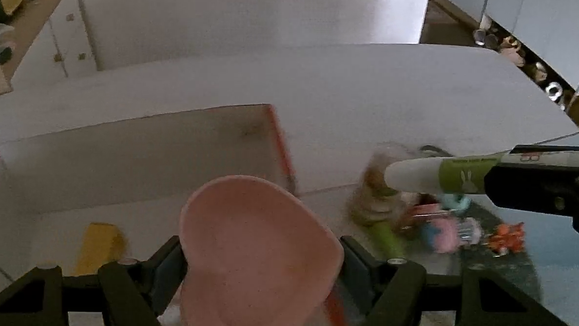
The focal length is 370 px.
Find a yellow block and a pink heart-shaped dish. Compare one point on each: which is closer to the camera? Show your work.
Yellow block: at (98, 246), depth ≈ 29.4 cm
Pink heart-shaped dish: at (256, 260), depth ≈ 14.4 cm
Comparison: 14.4 < 29.4
Closer: pink heart-shaped dish
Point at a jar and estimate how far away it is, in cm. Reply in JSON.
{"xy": [373, 192], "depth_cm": 31.6}
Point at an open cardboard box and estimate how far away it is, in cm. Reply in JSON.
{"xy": [149, 143], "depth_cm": 32.2}
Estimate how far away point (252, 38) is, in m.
1.24
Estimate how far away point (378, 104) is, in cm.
48.8
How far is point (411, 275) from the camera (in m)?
0.09
